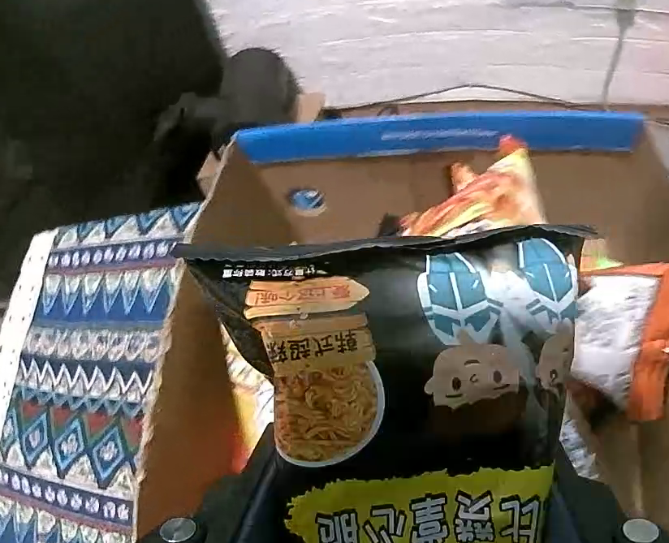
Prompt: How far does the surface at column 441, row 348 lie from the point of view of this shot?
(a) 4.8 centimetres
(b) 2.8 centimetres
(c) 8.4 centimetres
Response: c

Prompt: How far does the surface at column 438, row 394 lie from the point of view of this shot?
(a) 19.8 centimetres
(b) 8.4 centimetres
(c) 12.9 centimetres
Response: b

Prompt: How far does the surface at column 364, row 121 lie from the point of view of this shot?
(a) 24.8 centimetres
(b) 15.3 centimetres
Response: a

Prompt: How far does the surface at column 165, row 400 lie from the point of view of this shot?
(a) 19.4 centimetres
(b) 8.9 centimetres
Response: a

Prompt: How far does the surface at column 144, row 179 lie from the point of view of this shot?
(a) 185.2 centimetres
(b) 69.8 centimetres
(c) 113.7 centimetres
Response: b

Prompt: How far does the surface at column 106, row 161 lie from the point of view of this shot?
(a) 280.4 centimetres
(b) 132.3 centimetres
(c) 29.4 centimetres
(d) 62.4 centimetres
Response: d

